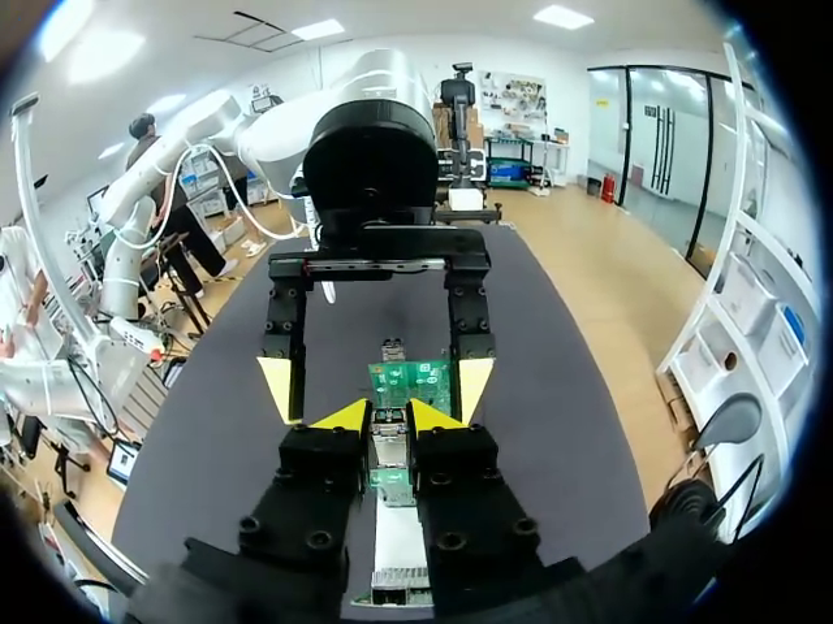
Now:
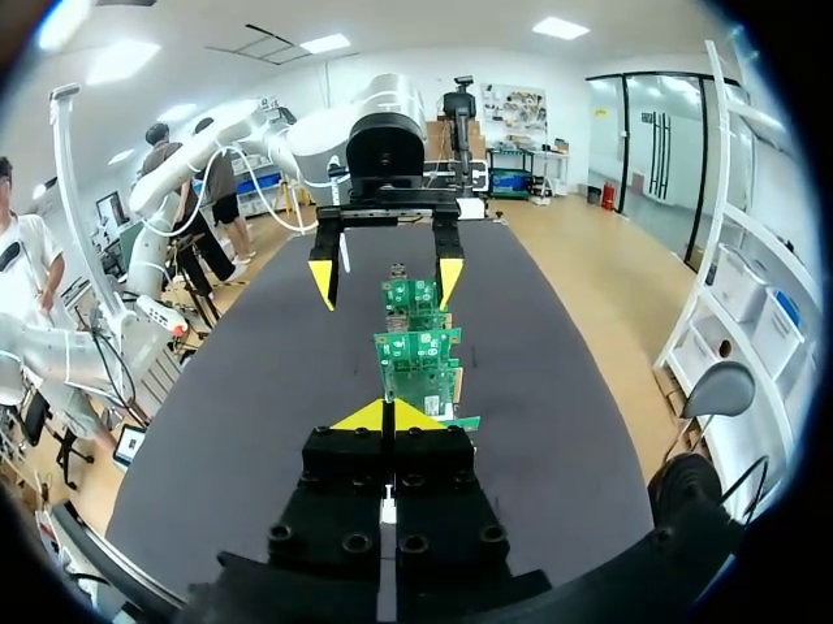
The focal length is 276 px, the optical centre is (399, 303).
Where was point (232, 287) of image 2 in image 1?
[222, 284]
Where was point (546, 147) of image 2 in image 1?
[545, 137]
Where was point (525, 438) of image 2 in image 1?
[535, 516]
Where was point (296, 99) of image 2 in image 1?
[288, 85]
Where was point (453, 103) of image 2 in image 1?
[451, 90]
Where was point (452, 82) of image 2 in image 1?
[450, 69]
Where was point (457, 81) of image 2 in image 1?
[456, 67]
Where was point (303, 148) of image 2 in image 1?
[268, 153]
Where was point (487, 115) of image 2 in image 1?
[485, 102]
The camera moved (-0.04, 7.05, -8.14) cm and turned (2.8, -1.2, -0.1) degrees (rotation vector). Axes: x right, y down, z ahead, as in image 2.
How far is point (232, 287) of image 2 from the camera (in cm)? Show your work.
Same point in image 1: (222, 284)
Lens distortion: too large to triangulate
Depth ≈ 227.5 cm
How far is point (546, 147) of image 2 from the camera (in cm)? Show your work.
Same point in image 1: (545, 137)
Lens distortion: too large to triangulate
Depth ≈ 314.3 cm
